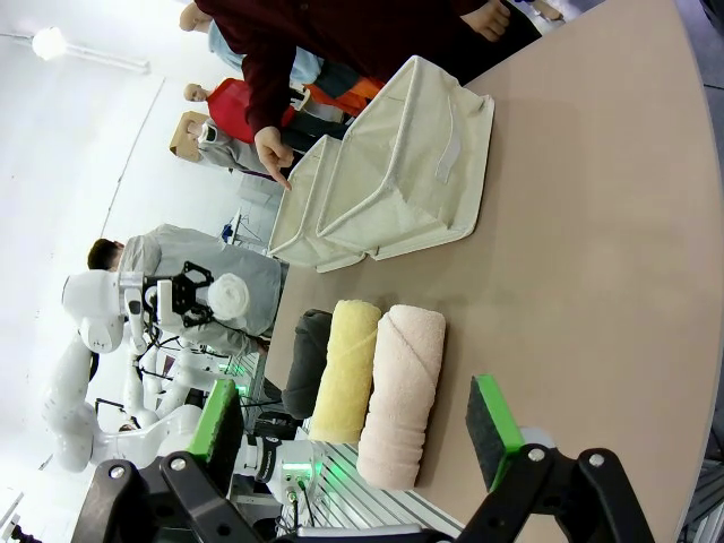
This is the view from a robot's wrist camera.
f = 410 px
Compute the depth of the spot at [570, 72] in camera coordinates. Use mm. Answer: about 394 millimeters
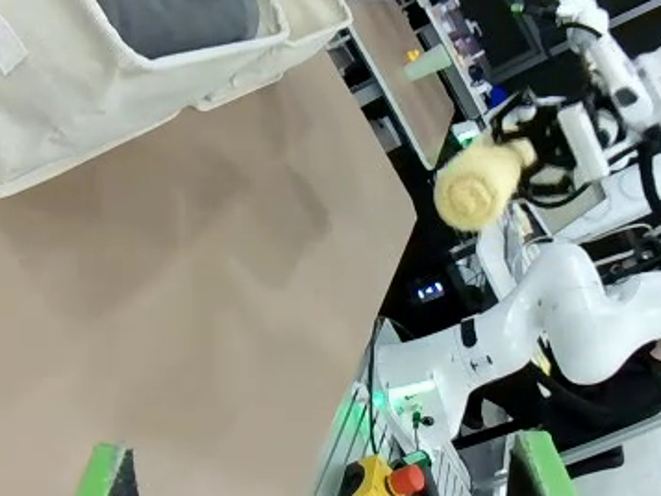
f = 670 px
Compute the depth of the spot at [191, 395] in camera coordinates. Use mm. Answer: about 460 millimeters
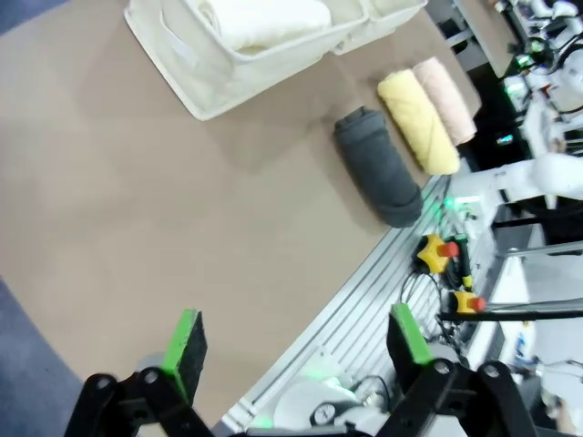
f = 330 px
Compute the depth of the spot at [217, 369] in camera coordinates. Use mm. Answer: about 378 millimeters
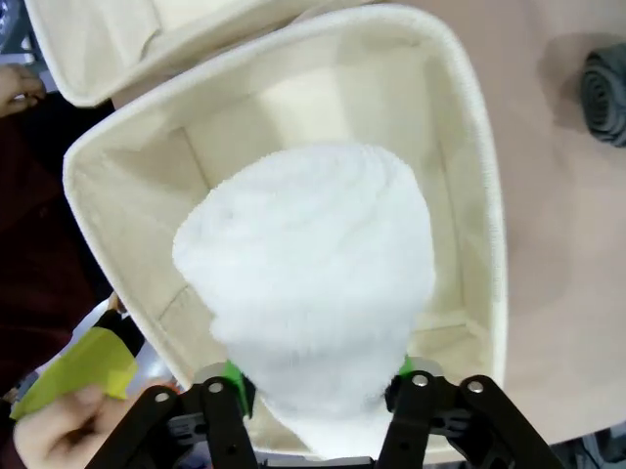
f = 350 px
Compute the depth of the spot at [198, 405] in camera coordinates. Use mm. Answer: about 97 millimeters
